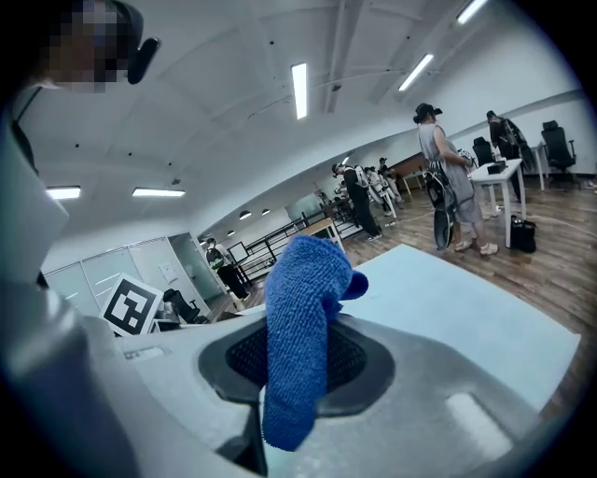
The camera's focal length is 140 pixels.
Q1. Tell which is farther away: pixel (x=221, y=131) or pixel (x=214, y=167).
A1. pixel (x=214, y=167)

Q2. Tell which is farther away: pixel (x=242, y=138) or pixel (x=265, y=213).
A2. pixel (x=265, y=213)

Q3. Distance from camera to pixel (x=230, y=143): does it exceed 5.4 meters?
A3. No

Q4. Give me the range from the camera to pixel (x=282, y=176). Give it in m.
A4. 3.49

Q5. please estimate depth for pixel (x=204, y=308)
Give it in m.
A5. 3.13

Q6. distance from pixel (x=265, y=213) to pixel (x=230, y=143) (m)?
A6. 2.51

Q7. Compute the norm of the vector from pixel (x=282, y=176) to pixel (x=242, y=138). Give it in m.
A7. 1.43

